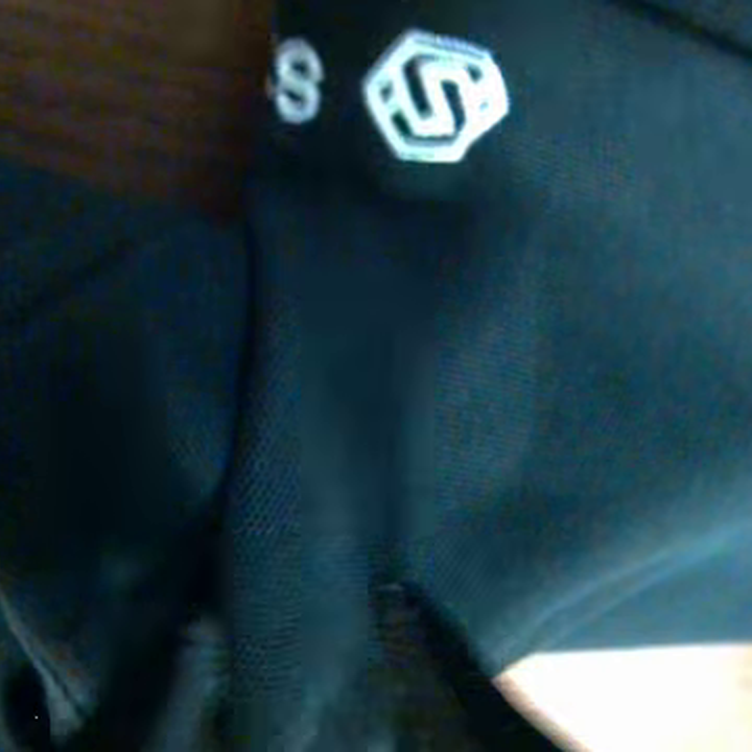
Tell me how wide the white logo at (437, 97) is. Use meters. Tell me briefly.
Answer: I'd put it at 0.021 meters.
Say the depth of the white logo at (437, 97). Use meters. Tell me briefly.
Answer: 0.116 meters from the camera.
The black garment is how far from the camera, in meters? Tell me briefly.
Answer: Looks like 0.153 meters.
